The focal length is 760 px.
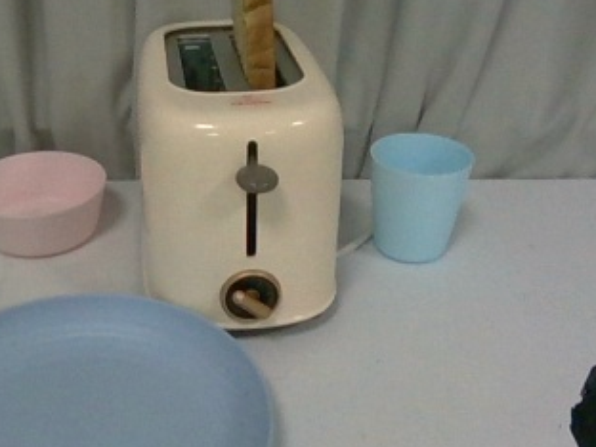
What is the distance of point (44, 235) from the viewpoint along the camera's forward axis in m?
0.572

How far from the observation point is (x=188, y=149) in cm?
44.5

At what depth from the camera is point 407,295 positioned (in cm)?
58.0

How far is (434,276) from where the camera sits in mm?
605

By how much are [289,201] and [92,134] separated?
27.0 cm

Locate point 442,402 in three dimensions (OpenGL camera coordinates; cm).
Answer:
(8.6, -10.9, -48.4)

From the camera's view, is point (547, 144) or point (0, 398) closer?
point (0, 398)

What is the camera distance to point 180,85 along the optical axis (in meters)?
0.487

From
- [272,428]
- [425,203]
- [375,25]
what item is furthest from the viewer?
[375,25]

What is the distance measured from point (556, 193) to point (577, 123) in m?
0.065

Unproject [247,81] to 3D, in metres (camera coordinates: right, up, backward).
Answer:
(-0.034, 0.094, -0.504)

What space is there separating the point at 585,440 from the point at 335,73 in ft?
1.865

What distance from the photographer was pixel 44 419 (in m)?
0.430

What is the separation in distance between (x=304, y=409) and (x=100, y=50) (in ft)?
1.117

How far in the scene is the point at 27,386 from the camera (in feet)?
1.474

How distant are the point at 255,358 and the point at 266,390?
67 mm

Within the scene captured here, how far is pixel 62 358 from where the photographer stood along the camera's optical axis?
474mm

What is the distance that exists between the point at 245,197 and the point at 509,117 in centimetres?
34.1

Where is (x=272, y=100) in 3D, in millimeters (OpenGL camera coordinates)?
(-17, 75, -467)

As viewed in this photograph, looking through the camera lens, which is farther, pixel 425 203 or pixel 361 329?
pixel 425 203

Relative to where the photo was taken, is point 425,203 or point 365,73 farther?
point 365,73

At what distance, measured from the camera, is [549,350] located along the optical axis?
1.762ft

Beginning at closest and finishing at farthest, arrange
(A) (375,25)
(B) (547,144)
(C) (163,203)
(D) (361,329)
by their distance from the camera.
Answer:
(C) (163,203), (D) (361,329), (A) (375,25), (B) (547,144)
